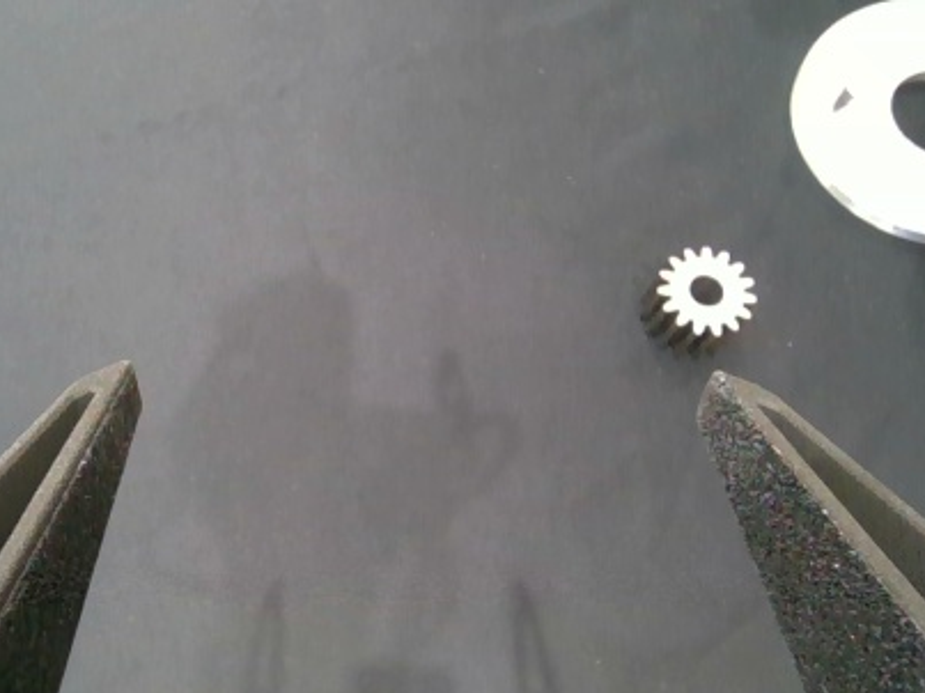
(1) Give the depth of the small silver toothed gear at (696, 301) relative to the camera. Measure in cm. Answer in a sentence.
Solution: Looking through the camera, the small silver toothed gear at (696, 301) is about 33.0 cm away.
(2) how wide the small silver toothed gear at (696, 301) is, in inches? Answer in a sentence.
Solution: The physical width of the small silver toothed gear at (696, 301) comes out to 1.6 in.
